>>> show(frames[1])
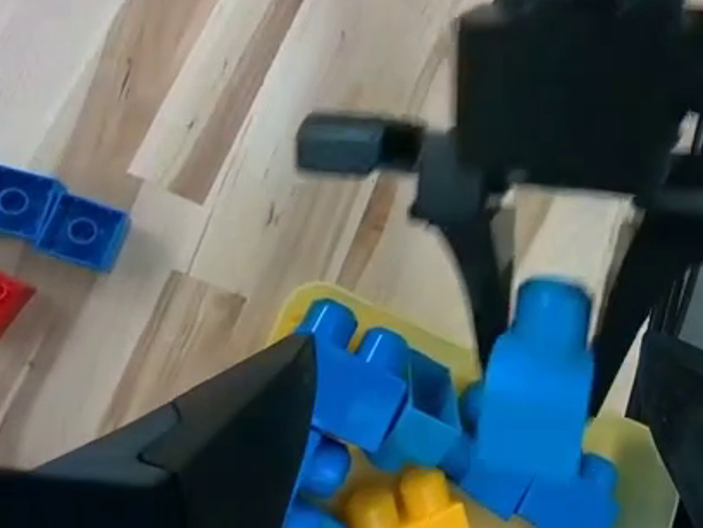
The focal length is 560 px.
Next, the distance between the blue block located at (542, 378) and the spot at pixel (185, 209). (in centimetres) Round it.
Measured in 3D, the distance from the blue block located at (542, 378) to the spot at pixel (185, 209) is 24 centimetres.
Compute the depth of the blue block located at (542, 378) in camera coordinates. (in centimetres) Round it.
The blue block located at (542, 378) sits 17 centimetres from the camera.
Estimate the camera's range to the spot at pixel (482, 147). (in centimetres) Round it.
The camera is separated from the spot at pixel (482, 147) by 14 centimetres.
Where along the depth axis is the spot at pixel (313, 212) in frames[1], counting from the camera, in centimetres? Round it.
Seen from the camera, the spot at pixel (313, 212) in frames[1] lies at a depth of 35 centimetres.
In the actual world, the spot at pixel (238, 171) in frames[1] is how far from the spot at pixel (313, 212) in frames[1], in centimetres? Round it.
The Euclidean distance from the spot at pixel (238, 171) in frames[1] to the spot at pixel (313, 212) in frames[1] measures 5 centimetres.
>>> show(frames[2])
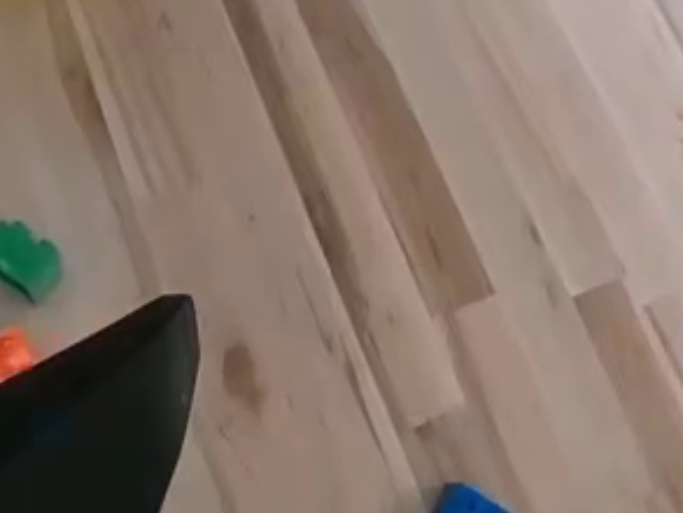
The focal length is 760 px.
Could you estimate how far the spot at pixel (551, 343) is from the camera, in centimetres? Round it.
Seen from the camera, the spot at pixel (551, 343) lies at a depth of 44 centimetres.
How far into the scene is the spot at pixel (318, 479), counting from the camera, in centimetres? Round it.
Measured from the camera, the spot at pixel (318, 479) is 39 centimetres away.
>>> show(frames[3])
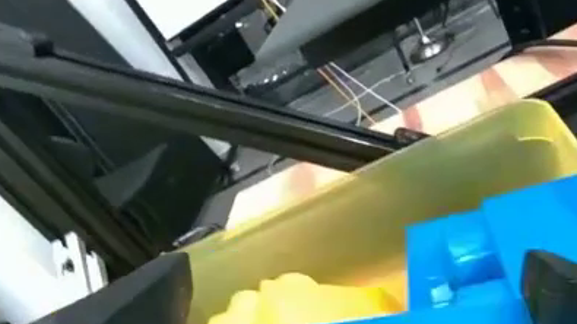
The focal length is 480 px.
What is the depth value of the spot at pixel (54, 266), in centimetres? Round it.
From the lens, the spot at pixel (54, 266) is about 32 centimetres away.
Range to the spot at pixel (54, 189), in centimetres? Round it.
The spot at pixel (54, 189) lies at roughly 28 centimetres from the camera.
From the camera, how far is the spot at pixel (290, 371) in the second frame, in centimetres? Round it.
The distance between the lens and the spot at pixel (290, 371) in the second frame is 40 centimetres.
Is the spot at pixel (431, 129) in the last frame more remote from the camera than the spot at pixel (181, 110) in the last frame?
yes
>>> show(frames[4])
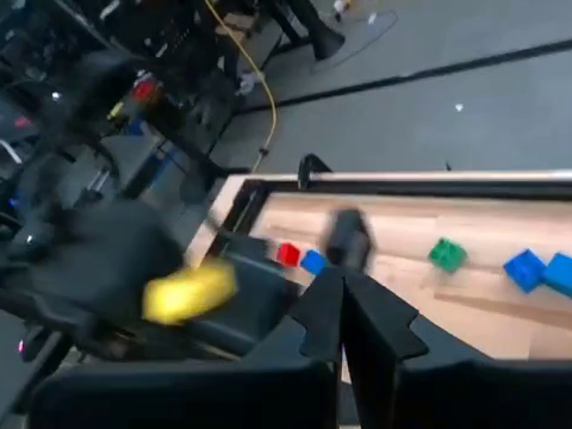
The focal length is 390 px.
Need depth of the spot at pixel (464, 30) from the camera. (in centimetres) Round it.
Relative to the camera, the spot at pixel (464, 30) sits at a depth of 214 centimetres.
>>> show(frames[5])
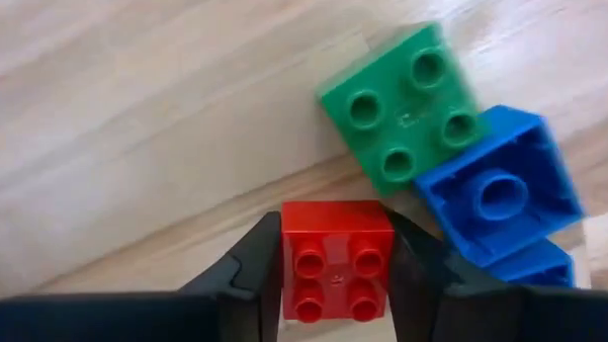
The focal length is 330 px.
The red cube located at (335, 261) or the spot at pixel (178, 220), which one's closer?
Of the red cube located at (335, 261) and the spot at pixel (178, 220), the one nearer the lens is the red cube located at (335, 261).
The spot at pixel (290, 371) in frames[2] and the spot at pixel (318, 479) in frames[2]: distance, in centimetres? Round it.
The spot at pixel (290, 371) in frames[2] and the spot at pixel (318, 479) in frames[2] are 5 centimetres apart.
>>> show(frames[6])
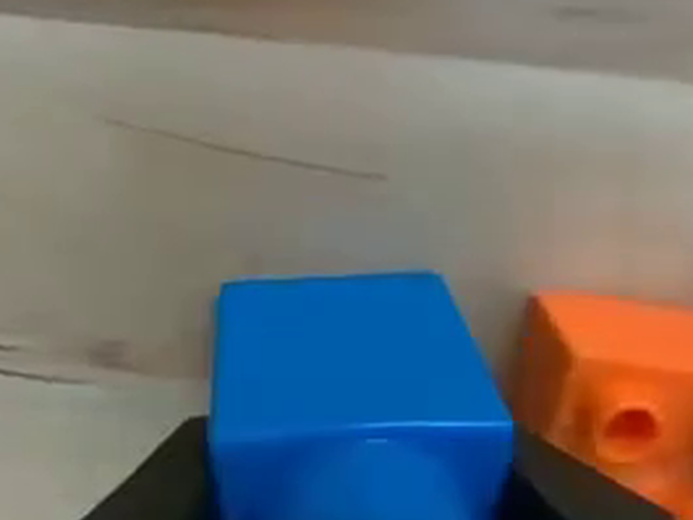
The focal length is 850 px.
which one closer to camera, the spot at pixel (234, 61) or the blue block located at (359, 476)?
In this photo, of the spot at pixel (234, 61) and the blue block located at (359, 476), the one closer to the camera is the blue block located at (359, 476).
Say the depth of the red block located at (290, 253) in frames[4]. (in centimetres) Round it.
In camera coordinates, the red block located at (290, 253) in frames[4] has a depth of 62 centimetres.
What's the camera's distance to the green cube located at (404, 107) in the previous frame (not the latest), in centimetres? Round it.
The green cube located at (404, 107) in the previous frame (not the latest) has a depth from the camera of 8 centimetres.
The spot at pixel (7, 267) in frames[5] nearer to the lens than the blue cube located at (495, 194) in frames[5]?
no
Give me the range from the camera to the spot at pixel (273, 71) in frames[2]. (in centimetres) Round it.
Measured from the camera, the spot at pixel (273, 71) in frames[2] is 45 centimetres away.
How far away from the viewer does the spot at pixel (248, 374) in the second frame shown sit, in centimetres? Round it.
The distance between the lens and the spot at pixel (248, 374) in the second frame shown is 39 centimetres.
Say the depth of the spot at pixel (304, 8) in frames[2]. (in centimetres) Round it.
The spot at pixel (304, 8) in frames[2] has a depth from the camera of 47 centimetres.
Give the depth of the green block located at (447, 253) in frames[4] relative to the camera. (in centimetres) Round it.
Looking through the camera, the green block located at (447, 253) in frames[4] is about 45 centimetres away.
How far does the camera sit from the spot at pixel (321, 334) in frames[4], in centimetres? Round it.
As far as I can tell, the spot at pixel (321, 334) in frames[4] is 7 centimetres from the camera.
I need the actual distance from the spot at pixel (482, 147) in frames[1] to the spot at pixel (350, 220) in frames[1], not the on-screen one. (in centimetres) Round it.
The straight-line distance between the spot at pixel (482, 147) in frames[1] and the spot at pixel (350, 220) in frames[1] is 22 centimetres.
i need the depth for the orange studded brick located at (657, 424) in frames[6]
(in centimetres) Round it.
From the lens, the orange studded brick located at (657, 424) in frames[6] is about 11 centimetres away.
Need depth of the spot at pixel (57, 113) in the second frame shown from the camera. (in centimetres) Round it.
The distance from the camera to the spot at pixel (57, 113) in the second frame shown is 42 centimetres.
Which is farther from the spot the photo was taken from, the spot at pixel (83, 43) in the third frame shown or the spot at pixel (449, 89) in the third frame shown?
In terms of distance to the camera, between the spot at pixel (83, 43) in the third frame shown and the spot at pixel (449, 89) in the third frame shown the larger belongs to the spot at pixel (83, 43) in the third frame shown.
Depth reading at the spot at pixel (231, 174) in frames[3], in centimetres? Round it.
As far as I can tell, the spot at pixel (231, 174) in frames[3] is 287 centimetres from the camera.
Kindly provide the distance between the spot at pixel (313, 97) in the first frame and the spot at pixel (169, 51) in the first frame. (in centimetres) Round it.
From the spot at pixel (313, 97) in the first frame to the spot at pixel (169, 51) in the first frame it is 9 centimetres.
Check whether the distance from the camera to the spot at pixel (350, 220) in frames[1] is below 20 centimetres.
no
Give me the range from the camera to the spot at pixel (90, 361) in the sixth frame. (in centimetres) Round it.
The spot at pixel (90, 361) in the sixth frame lies at roughly 12 centimetres from the camera.
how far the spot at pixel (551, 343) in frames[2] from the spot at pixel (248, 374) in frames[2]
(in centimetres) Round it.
Measured point to point, the spot at pixel (551, 343) in frames[2] and the spot at pixel (248, 374) in frames[2] are 17 centimetres apart.
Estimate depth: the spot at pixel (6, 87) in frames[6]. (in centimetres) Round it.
The camera is separated from the spot at pixel (6, 87) in frames[6] by 10 centimetres.
